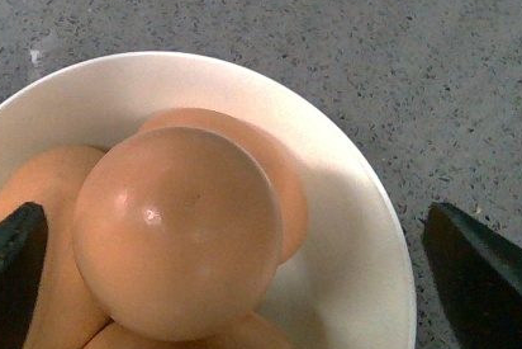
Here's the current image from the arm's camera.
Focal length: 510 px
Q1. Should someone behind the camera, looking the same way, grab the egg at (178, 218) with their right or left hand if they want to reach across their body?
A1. Right

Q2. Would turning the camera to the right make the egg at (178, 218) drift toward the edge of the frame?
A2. Yes

